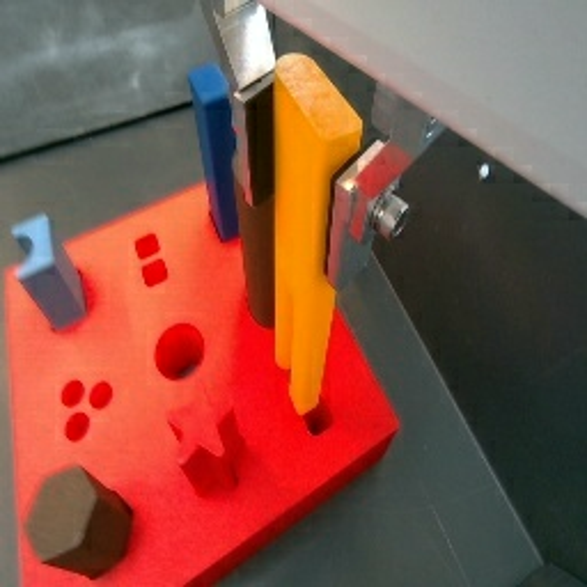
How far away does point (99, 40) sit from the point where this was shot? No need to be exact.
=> 441 mm
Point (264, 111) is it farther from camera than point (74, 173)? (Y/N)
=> N
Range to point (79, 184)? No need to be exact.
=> 411 mm
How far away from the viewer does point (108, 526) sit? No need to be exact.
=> 183 mm
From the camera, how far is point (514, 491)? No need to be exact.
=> 258 mm
